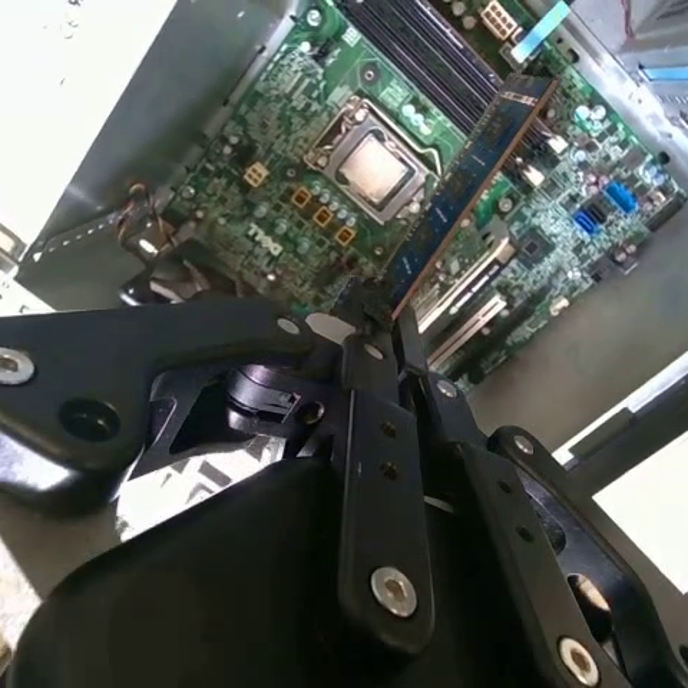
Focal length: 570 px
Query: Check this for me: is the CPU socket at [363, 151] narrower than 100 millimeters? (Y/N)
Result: Y
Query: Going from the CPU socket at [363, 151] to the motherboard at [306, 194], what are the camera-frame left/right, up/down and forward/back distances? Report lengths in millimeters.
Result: left 36 millimeters / down 23 millimeters / forward 13 millimeters
